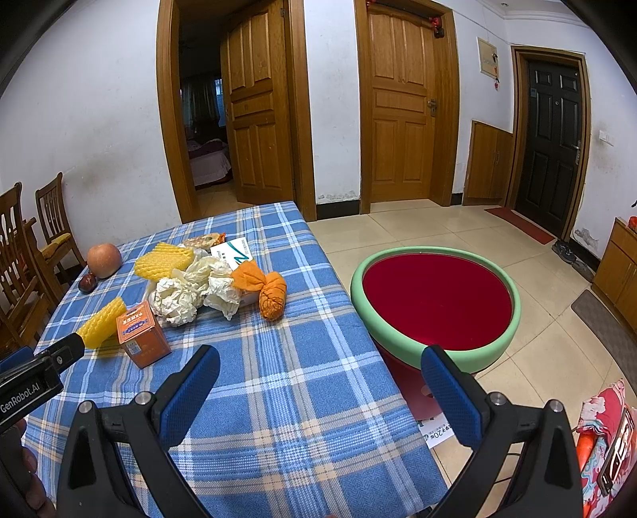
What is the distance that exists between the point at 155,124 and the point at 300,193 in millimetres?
1165

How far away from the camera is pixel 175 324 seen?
0.755ft

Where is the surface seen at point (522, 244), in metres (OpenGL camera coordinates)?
(1.643, 0.266, -1.463)

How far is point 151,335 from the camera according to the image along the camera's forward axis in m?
0.190

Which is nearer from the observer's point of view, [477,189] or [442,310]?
[442,310]

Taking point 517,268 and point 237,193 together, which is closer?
point 517,268

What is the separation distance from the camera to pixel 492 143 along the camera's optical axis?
171.1 cm

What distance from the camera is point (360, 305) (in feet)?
0.926

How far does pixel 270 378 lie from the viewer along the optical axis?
0.632 ft

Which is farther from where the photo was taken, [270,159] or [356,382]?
[270,159]

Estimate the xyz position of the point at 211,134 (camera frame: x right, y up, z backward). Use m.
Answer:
(-1.696, 2.243, -3.110)

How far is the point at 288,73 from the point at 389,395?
1881 mm

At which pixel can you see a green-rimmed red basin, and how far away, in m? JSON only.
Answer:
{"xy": [436, 297], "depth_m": 0.426}

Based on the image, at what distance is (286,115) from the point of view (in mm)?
1489

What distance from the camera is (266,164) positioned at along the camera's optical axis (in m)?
1.866

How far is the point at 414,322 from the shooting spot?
0.473 meters

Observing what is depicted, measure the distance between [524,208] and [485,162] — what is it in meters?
0.759

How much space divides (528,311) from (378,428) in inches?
50.57
